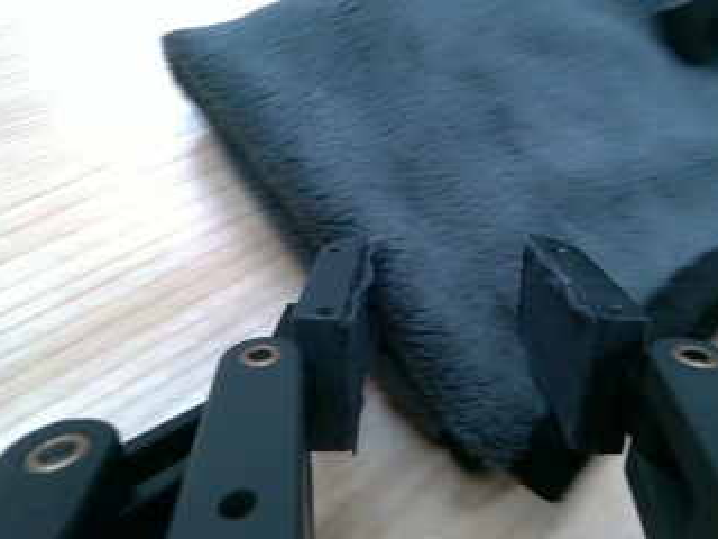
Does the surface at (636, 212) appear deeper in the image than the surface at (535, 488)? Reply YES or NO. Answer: YES
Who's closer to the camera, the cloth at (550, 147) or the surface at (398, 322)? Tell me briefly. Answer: Pretty sure it's the surface at (398, 322).
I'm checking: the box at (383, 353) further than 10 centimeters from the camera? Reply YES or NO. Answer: This photo doesn't show any box.
